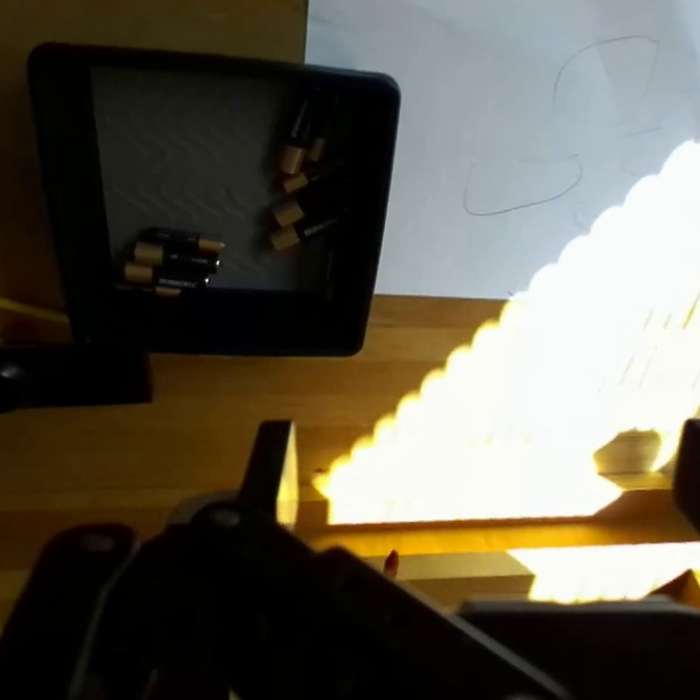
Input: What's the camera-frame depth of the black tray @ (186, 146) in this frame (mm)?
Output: Estimated at 389 mm.
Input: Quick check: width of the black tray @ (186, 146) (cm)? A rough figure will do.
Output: Close to 17 cm.
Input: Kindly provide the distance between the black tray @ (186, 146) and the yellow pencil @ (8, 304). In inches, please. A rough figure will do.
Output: Straight line: 6 in.
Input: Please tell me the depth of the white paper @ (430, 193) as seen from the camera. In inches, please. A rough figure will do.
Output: About 17 in from the camera.
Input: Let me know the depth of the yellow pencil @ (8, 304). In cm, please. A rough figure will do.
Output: Approximately 44 cm.
